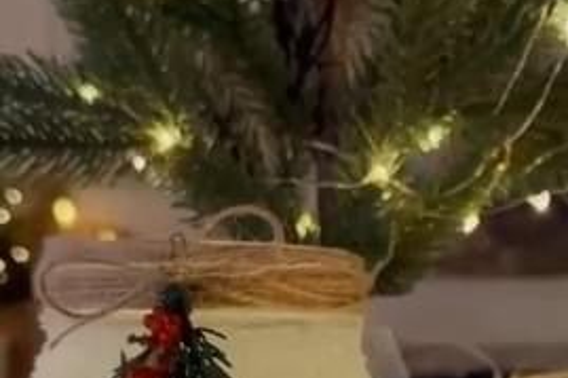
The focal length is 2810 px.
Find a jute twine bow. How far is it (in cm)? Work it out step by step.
Pixel: (201, 273)
Opposite edges: (41, 281), (362, 265)
Span in the image = sqrt((362 - 41)^2 + (281 - 265)^2) = 321 px
Physical span: about 9.0 cm
Depth = focal length * physical span / span in the image = 2810 * 9.0 / 321 = 78.8 cm
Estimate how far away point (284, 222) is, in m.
1.056
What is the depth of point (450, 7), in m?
1.016
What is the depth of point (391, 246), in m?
1.051
